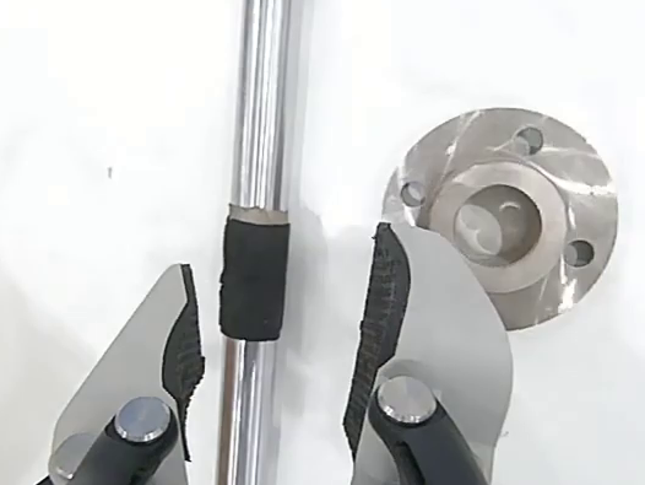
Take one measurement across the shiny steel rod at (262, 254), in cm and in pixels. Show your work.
True size ≈ 1.7 cm
Edges: (225, 252), (287, 256)
Apparent size = √((287 − 225)² + (256 − 252)²) = 62 px
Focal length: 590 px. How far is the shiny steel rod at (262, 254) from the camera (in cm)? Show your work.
Distance = focal length × true size ÷ apparent size = 590 × 1.7 ÷ 62 = 16.2 cm
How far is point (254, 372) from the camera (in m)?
0.17
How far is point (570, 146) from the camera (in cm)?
13.7
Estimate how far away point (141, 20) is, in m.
0.18
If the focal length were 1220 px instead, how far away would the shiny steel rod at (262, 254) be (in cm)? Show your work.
Distance = focal length × true size ÷ apparent size = 1220 × 1.7 ÷ 62 = 33.5 cm
